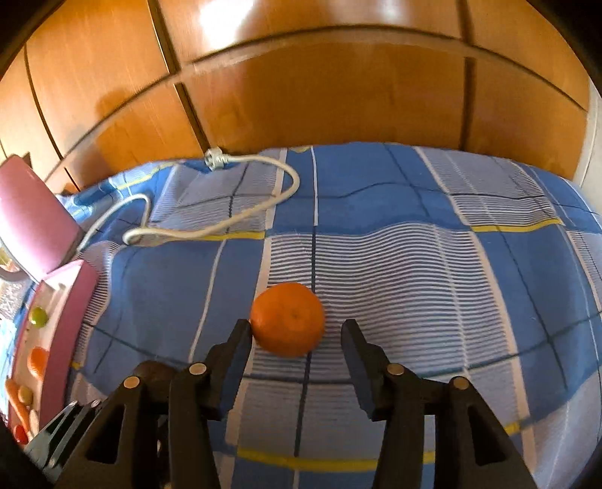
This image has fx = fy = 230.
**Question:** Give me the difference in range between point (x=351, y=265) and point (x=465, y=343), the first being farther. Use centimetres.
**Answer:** 4.9 cm

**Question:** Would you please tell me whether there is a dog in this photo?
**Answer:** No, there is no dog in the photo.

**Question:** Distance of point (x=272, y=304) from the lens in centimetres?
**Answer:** 11.1 cm

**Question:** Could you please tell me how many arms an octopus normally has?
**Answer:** An octopus normally has eight arms.

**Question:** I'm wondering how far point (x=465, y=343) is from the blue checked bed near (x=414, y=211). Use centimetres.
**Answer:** 10.9 cm

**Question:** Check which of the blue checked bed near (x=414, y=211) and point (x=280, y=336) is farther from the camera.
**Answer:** The blue checked bed near (x=414, y=211)

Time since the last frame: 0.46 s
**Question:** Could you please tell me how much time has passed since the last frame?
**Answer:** 0.46 s

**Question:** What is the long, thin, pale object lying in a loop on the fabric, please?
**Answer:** A white cable or cord

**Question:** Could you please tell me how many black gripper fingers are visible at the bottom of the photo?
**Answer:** There are two black gripper fingers.

